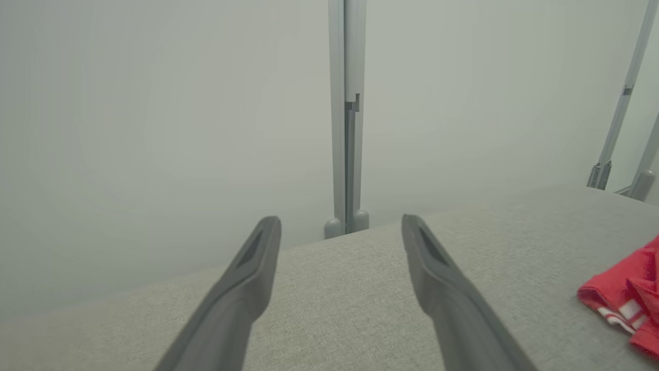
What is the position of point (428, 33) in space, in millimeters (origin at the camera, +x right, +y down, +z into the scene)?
(204, -313, 627)

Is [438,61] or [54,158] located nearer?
[54,158]

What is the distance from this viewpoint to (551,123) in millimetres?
855

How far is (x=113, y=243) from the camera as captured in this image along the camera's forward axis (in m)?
0.515

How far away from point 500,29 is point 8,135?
92.2 centimetres

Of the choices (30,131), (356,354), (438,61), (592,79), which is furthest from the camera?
(592,79)

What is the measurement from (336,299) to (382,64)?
502 millimetres

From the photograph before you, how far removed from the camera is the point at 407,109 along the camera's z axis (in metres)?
0.668

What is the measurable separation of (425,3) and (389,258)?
53.8cm

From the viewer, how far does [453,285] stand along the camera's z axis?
2.87 inches

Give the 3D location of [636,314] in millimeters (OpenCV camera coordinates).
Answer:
(239, 100, 207)

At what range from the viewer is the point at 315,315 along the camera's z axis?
24.4 centimetres

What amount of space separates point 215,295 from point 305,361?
0.526ft

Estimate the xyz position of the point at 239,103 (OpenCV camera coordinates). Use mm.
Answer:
(-152, -139, 530)

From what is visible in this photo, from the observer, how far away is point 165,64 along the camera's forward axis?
0.472m

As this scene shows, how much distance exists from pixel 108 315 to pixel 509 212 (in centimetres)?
48.9

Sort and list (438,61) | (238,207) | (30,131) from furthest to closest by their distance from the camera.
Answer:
(438,61) → (238,207) → (30,131)

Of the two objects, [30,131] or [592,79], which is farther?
[592,79]

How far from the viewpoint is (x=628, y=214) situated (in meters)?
0.408

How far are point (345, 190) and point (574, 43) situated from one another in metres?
0.758

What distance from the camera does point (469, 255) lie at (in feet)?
1.035

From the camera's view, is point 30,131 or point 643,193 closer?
point 30,131

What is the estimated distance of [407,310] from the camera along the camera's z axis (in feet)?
0.793
